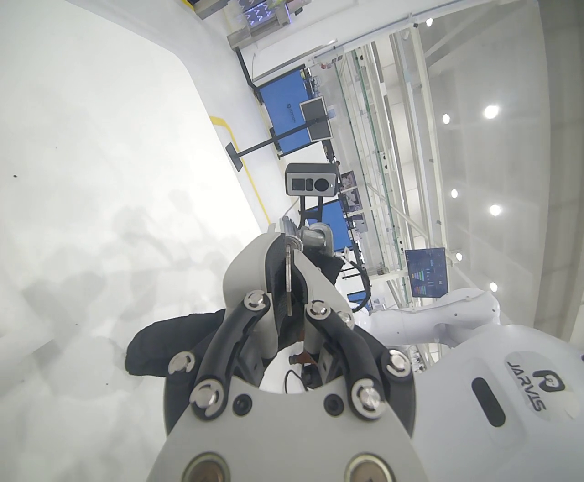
- Camera-to-surface at 326,321 range?
- The camera's distance to the surface at 326,321 comes out to 3.2 inches.
- Out of the surface at 300,272 and the surface at 215,24, which is closer in?
- In this photo, of the surface at 300,272 and the surface at 215,24, the one closer to the camera is the surface at 300,272.
- The surface at 473,112: less than 70 inches from camera? Return a boolean.
- False
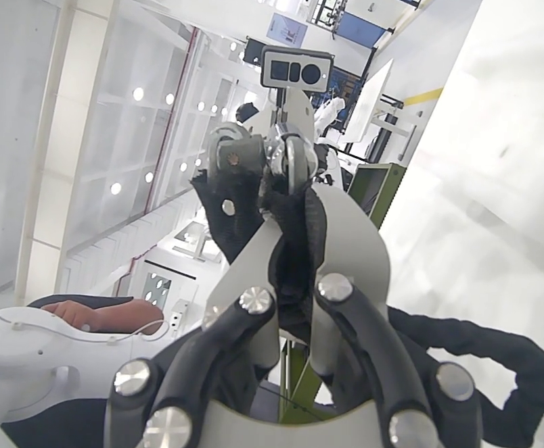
- Camera-to-surface at 26,46 range?
- The camera's distance to the surface at 26,46 comes out to 118.0 inches.
- Out of the surface at 49,257 and the surface at 409,213, which is closer in?
- In this photo, of the surface at 49,257 and the surface at 409,213, the one closer to the camera is the surface at 409,213.
- The surface at 161,123: less than 380 inches from camera? Return a boolean.
- True
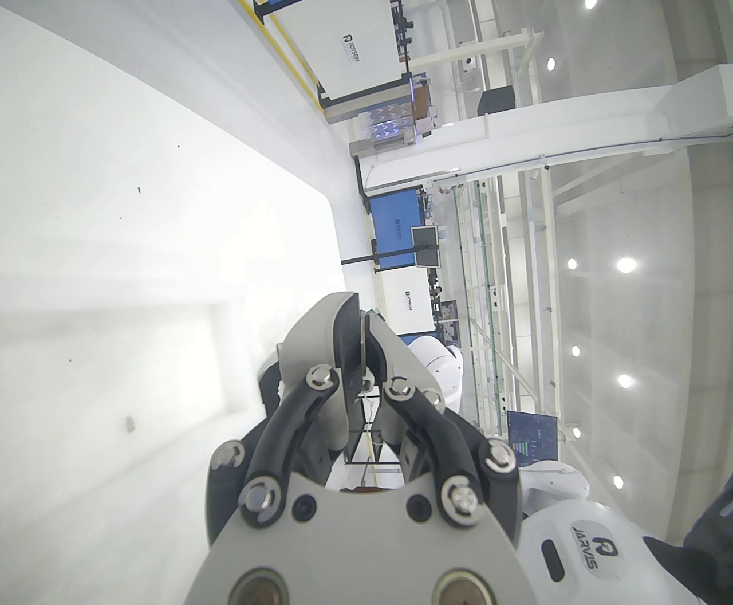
- Camera-to-surface at 622,266 range?
- The camera's distance to the surface at 622,266 comes out to 131.5 inches.
- Out of the surface at 583,458 and the surface at 398,348, which is closer in?
- In this photo, of the surface at 583,458 and the surface at 398,348, the one closer to the camera is the surface at 398,348.
- The surface at 213,376: less than 23 inches from camera? Return a boolean.
- True
